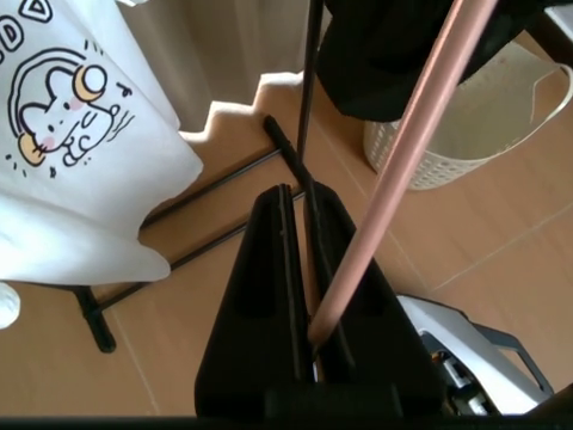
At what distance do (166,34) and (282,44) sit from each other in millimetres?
417

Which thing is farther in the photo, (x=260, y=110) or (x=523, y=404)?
(x=260, y=110)

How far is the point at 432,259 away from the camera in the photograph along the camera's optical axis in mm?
1165

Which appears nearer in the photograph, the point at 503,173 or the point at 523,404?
the point at 523,404

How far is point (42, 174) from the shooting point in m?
0.490

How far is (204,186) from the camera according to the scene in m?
1.216

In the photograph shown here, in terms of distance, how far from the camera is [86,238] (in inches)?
20.99

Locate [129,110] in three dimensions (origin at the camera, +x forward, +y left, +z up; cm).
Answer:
(58.9, 24.0, 16.1)

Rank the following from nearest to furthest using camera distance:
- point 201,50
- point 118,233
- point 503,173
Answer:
1. point 118,233
2. point 201,50
3. point 503,173

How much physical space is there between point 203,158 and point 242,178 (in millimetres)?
148

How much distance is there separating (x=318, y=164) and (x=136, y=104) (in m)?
0.735

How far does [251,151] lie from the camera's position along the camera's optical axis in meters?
1.267

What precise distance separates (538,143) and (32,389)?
1.695m

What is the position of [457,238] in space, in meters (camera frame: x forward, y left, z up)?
(1.182, -0.516, -0.070)

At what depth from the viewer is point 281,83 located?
4.351ft

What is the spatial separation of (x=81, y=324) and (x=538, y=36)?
1.716 m

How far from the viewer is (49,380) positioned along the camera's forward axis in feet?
3.483

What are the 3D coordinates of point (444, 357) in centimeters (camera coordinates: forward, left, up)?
(83.3, -33.7, -30.3)

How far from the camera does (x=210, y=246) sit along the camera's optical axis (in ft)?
3.821

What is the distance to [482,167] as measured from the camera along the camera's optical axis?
1245 mm

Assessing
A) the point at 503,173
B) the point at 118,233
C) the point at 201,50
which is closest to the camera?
the point at 118,233

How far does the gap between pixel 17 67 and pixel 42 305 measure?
0.941 m

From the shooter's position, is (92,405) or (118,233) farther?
(92,405)
